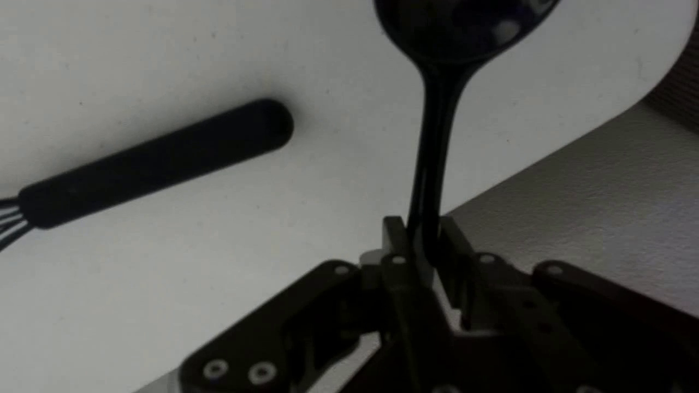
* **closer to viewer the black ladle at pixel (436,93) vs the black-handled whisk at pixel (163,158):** black ladle
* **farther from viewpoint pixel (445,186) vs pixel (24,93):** pixel (445,186)
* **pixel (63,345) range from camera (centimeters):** 28.3
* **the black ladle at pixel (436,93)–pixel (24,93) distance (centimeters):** 16.5
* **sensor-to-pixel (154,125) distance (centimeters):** 18.3
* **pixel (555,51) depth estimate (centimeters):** 19.0
